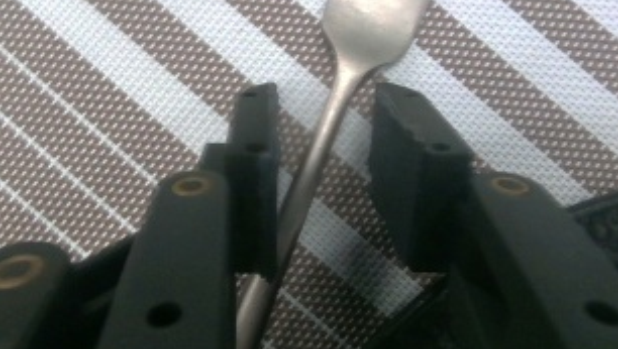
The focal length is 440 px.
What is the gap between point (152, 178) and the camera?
0.354 feet

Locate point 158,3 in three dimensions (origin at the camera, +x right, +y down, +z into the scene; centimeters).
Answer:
(-3.8, -4.3, 10.7)

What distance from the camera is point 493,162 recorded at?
0.360 feet

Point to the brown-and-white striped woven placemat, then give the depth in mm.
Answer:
[71, 51], 107 mm

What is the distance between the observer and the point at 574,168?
11.0cm

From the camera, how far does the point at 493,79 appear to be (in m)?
0.110

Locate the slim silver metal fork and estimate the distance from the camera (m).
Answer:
[332, 111], 0.107 m

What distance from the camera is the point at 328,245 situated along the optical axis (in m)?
0.109

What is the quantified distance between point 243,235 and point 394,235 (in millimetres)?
30

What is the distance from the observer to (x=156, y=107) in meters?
0.108

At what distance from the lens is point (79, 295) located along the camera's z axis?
0.064m

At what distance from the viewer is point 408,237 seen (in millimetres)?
81

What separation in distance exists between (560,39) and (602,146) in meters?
0.029

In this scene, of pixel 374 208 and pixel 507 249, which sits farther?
pixel 374 208

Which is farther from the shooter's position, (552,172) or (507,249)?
(552,172)

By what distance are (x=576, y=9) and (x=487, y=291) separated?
0.082 meters

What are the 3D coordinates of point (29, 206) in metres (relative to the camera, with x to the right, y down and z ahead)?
(-0.070, 0.008, 0.107)

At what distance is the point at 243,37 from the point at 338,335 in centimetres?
7.8
